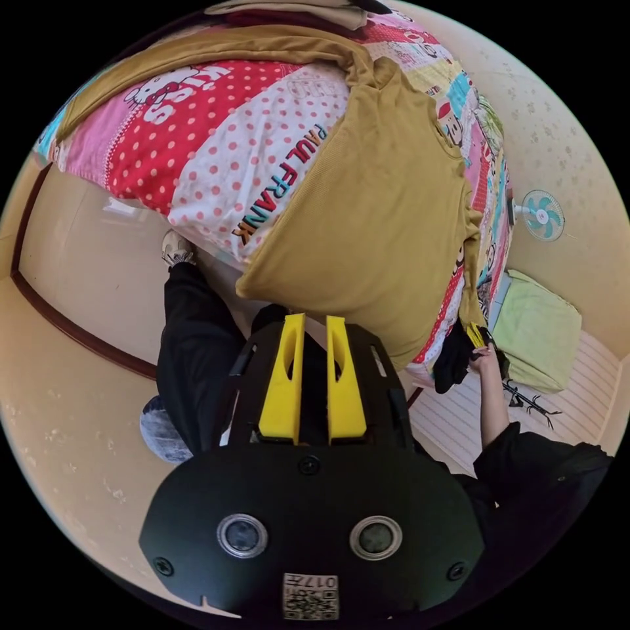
1. Can the camera see the brown long sleeve right now? Reply YES or NO.
YES.
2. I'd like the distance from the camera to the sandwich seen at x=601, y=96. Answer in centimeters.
Not in the image.
